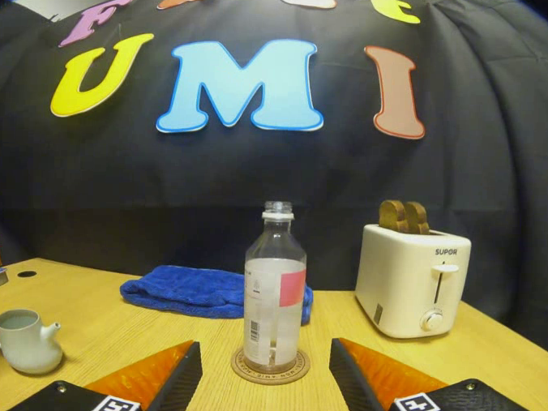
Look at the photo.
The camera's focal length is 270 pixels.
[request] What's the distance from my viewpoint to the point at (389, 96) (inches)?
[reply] 21.6 in
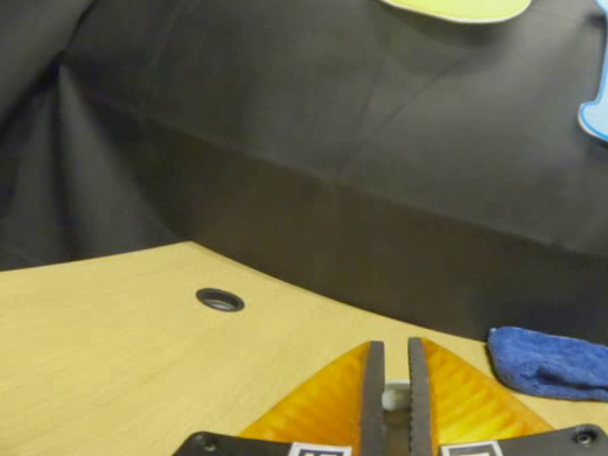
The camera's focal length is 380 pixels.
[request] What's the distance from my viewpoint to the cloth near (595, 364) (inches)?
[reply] 14.0 in
